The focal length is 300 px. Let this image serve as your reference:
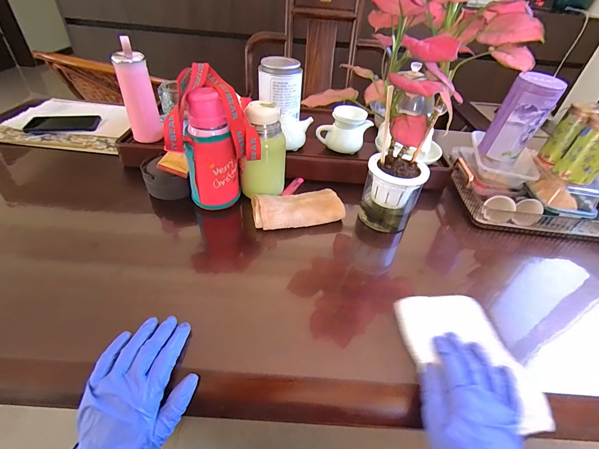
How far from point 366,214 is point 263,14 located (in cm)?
157.2

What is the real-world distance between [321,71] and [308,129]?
719 millimetres

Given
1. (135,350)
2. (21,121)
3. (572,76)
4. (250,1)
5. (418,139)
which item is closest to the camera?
(135,350)

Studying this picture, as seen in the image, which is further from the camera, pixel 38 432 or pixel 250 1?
pixel 250 1

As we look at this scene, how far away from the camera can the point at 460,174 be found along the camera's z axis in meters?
0.688

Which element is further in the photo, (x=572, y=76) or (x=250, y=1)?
(x=572, y=76)

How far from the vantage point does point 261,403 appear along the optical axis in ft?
1.240

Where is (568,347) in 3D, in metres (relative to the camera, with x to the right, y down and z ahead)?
(1.510, 0.691, 1.715)

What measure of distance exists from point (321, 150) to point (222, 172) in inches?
10.67

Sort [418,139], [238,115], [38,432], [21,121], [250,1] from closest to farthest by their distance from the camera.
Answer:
1. [418,139]
2. [238,115]
3. [21,121]
4. [38,432]
5. [250,1]

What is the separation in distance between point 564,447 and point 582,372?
3.385 feet

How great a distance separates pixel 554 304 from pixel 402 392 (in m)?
1.931

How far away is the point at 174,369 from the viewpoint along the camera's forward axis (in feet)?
1.209

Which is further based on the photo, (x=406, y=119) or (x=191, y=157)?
(x=191, y=157)

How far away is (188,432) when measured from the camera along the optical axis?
2.875ft

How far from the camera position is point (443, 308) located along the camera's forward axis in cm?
43.8

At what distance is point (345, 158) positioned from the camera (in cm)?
73.0

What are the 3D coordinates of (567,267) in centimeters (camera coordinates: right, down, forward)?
(149.8, 23.9, 170.7)

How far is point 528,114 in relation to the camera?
56.3 cm

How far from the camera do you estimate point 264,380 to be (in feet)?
1.233

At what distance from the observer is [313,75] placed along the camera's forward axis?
1.285 meters

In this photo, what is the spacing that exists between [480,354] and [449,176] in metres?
0.426

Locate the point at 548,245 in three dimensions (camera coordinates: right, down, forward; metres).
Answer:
(0.521, 0.044, 0.639)
